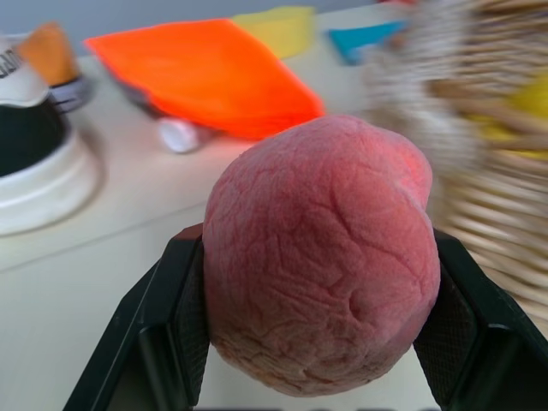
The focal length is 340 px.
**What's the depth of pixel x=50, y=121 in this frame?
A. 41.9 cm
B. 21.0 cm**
B

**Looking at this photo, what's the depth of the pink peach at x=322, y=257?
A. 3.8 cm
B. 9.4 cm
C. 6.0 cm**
C

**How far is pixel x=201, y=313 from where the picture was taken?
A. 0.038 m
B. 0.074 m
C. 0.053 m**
B

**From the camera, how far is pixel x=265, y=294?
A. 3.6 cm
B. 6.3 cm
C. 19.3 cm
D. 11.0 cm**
B

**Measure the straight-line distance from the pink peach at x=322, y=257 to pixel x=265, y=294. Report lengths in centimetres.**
1.3 cm

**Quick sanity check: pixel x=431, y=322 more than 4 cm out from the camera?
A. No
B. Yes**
B

